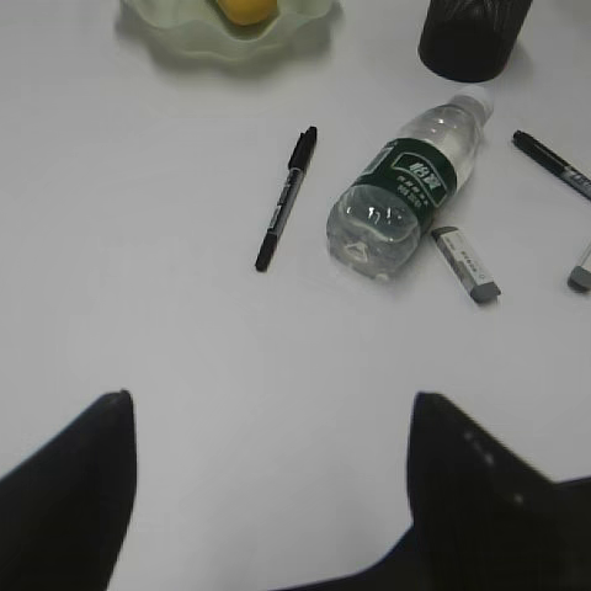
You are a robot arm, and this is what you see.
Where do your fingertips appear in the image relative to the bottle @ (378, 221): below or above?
below
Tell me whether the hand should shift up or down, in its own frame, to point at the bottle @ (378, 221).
down
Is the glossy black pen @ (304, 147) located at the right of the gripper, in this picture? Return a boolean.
true
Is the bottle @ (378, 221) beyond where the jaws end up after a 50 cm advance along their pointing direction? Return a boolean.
false
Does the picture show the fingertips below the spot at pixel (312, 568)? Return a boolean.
false
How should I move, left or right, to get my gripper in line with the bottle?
right
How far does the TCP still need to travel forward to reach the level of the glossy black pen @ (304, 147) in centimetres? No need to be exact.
37
